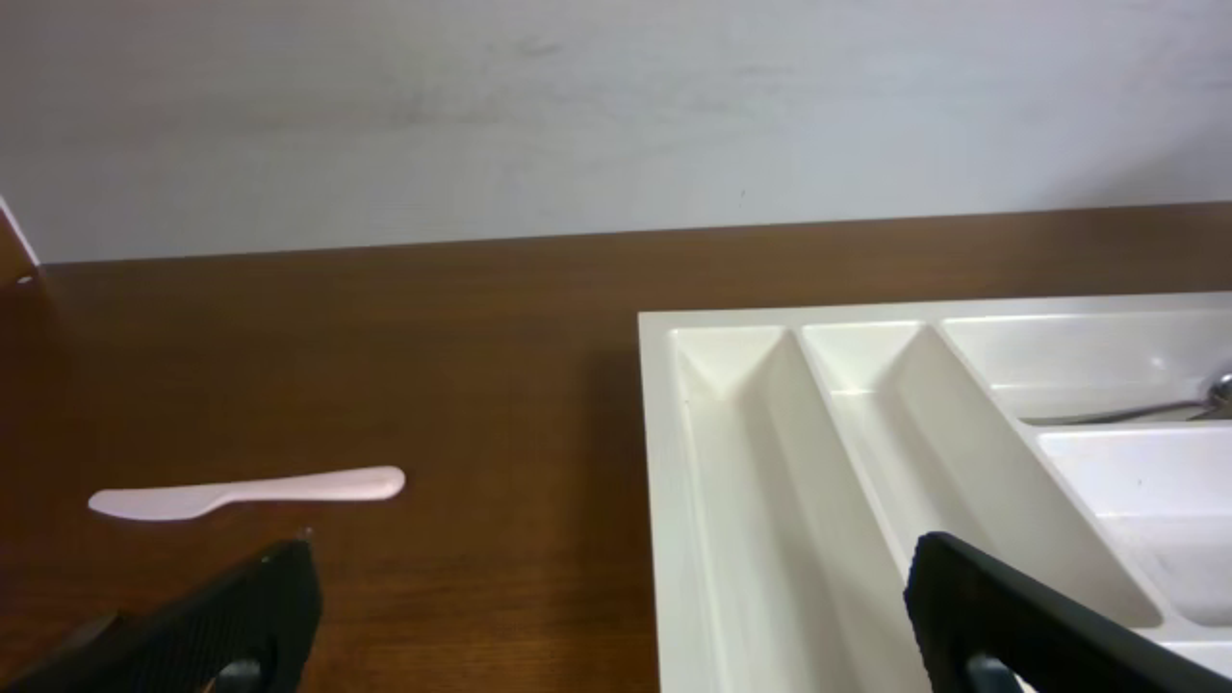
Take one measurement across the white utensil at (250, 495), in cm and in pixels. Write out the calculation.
Real size ≈ 17.0 cm
Opposite edges: (93, 509), (402, 482)
Size in pixels = √((402 - 93)² + (509 - 482)²) = 310 px
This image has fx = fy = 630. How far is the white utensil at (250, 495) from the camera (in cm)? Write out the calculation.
Depth = focal length · real size / size in pixels = 630 · 17.0 / 310 = 34.5 cm
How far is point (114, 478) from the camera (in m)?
0.36
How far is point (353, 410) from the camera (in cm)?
39.9
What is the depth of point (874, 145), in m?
0.58
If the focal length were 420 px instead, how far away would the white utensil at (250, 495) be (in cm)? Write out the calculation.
Depth = focal length · real size / size in pixels = 420 · 17.0 / 310 = 23.0 cm
